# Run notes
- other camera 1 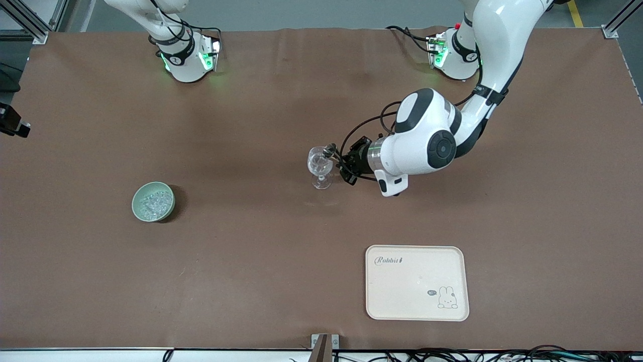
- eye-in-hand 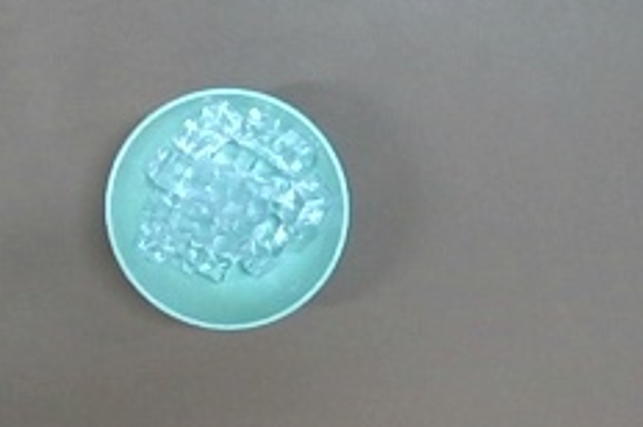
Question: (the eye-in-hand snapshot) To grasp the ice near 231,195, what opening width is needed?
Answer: about 10.2 cm

